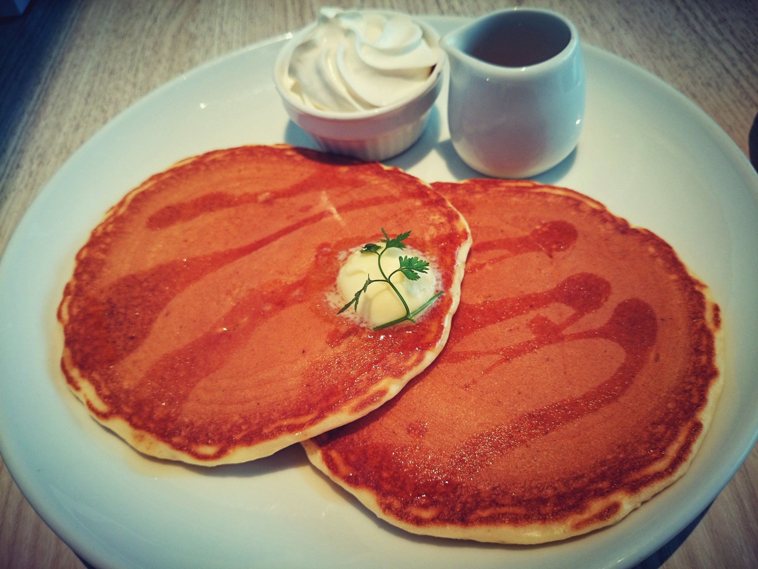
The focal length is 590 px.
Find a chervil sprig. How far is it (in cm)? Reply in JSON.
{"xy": [403, 268], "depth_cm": 19.1}
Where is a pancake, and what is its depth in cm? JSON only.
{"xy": [542, 380], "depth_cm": 18.5}
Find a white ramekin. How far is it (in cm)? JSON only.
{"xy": [363, 123], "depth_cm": 23.8}
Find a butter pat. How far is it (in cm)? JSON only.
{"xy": [382, 292], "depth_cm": 19.6}
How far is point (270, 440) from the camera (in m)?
0.18
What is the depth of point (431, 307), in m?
0.20
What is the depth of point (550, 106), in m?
0.22
